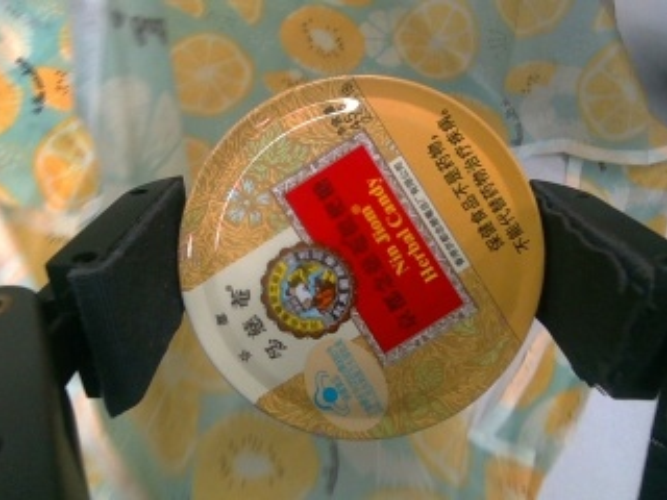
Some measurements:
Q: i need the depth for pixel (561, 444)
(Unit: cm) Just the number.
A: 20.7
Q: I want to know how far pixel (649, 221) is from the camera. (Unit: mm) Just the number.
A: 239
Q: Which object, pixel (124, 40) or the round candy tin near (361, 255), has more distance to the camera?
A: pixel (124, 40)
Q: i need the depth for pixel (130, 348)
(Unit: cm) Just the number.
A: 7.0
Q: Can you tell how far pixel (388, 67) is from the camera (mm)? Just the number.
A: 254
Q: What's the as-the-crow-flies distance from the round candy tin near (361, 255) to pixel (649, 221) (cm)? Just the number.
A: 22.6
